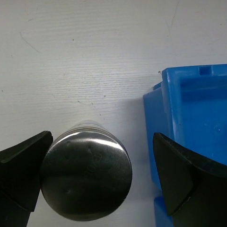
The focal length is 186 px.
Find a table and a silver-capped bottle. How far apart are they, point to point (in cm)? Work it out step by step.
Table: pixel (102, 56), depth ≈ 26.7 cm
Silver-capped bottle: pixel (85, 182), depth ≈ 11.2 cm
Offset across the image ≈ 12.4 cm
Depth offset = 26.7 - 11.2 = 15.5 cm
Total distance = sqrt(offset across the image^2 + depth offset^2) = sqrt(12.4^2 + 15.5^2) = 19.8 cm
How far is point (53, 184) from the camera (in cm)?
11.1
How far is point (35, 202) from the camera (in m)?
0.118
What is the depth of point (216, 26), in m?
0.287
